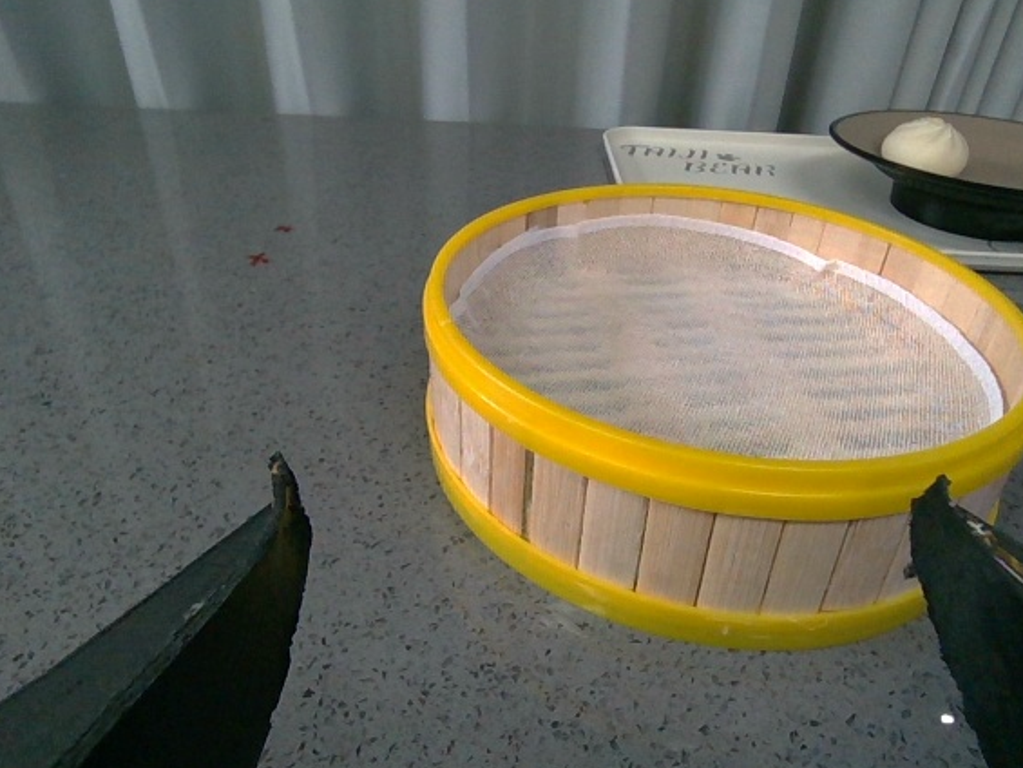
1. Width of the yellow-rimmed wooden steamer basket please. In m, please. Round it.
roughly 0.17 m
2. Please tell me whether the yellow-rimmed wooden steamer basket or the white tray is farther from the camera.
the white tray
